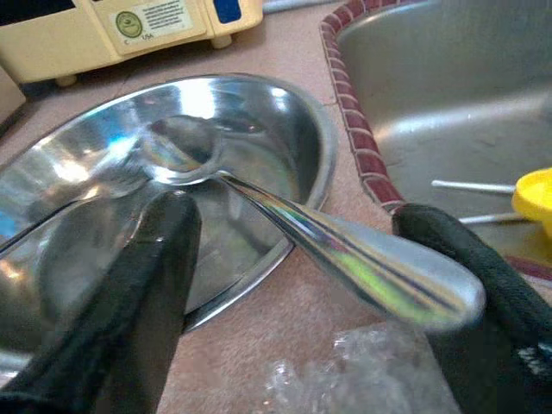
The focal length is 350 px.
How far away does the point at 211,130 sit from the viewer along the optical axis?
0.612 feet

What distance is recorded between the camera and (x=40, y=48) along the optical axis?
275 mm

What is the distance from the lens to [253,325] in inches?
4.70

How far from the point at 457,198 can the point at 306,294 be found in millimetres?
271

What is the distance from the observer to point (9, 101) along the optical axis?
0.27m

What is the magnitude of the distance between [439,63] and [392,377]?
0.36m

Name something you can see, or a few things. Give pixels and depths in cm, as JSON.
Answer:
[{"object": "spoon", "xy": [345, 260], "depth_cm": 7.5}, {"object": "thin white stick", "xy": [470, 186], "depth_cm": 34.3}]

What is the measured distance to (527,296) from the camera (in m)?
0.06

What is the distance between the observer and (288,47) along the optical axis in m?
0.29

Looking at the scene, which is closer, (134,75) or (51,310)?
(51,310)

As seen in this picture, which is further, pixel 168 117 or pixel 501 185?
pixel 501 185

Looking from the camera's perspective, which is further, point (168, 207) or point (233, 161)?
point (233, 161)

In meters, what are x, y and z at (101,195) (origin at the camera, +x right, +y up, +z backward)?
(-0.089, 0.006, -0.176)

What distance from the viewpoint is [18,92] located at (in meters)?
0.28

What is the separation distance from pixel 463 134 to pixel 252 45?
0.25 meters

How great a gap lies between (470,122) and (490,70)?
0.187 ft

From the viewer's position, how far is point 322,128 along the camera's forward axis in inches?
5.93

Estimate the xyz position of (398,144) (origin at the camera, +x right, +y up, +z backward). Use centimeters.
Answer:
(13.6, 7.0, -38.9)
